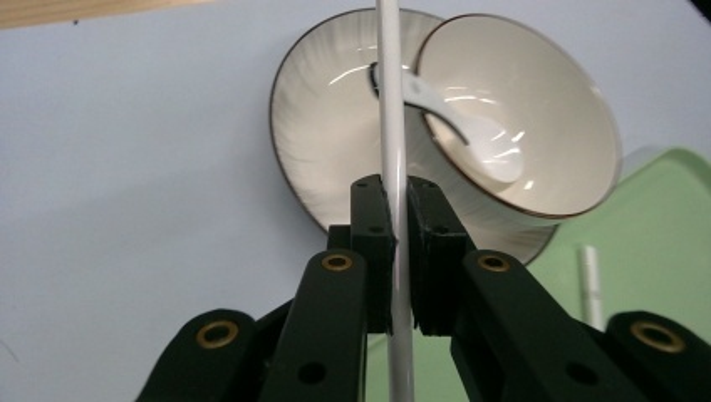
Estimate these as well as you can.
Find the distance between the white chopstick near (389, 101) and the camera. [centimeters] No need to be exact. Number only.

11

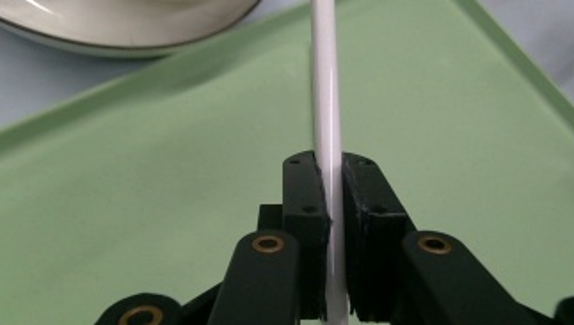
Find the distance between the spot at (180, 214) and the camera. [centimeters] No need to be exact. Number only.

18

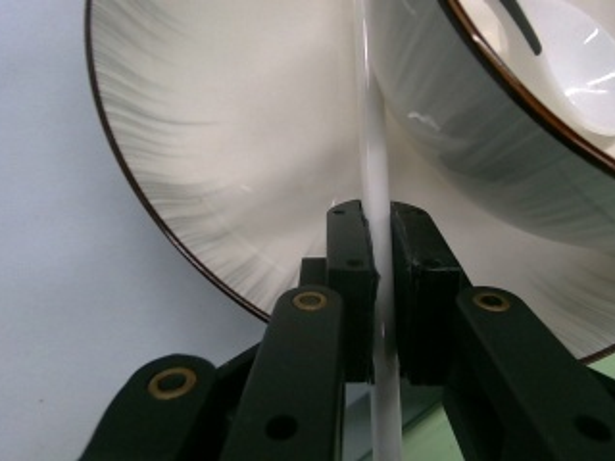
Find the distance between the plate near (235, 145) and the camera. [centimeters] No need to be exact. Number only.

12

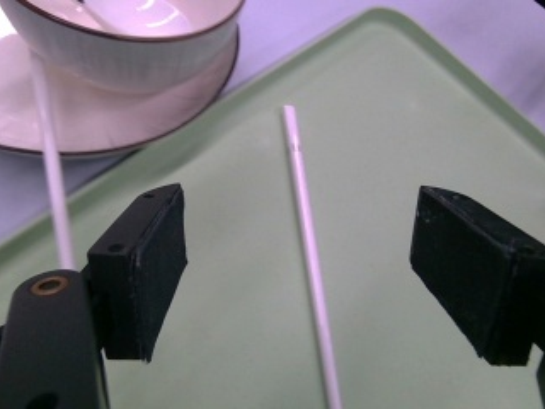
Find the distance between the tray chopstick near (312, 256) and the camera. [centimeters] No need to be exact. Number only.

20

